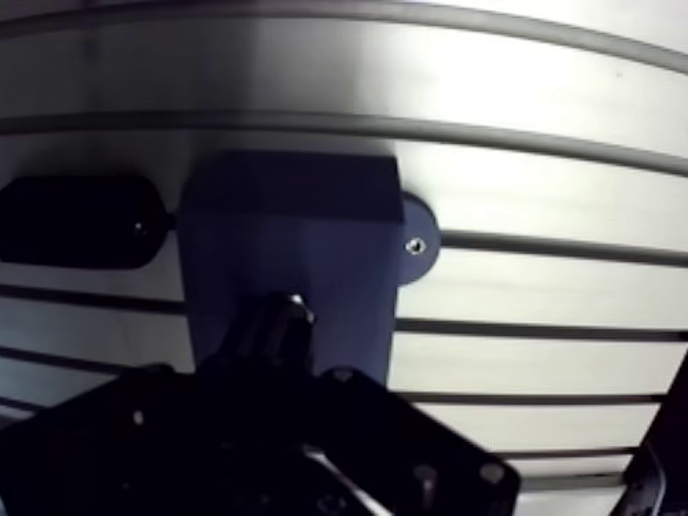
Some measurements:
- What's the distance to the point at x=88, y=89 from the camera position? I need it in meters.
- 0.213 m
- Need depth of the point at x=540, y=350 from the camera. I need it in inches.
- 10.6 in
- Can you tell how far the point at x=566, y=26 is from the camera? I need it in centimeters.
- 19.7 cm
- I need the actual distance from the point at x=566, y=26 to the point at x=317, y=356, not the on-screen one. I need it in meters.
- 0.171 m
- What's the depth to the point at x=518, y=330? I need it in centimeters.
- 26.8 cm
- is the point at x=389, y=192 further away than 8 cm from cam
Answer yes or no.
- yes
